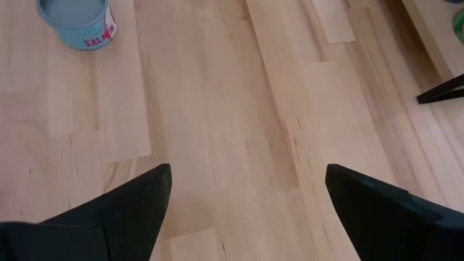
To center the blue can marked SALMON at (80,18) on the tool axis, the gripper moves 16.2 cm to the left and 8.1 cm up.
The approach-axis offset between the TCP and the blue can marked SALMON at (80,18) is 16.2 cm.
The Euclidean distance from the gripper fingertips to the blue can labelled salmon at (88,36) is 23.3 cm.
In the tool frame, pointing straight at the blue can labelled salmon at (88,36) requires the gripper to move up.
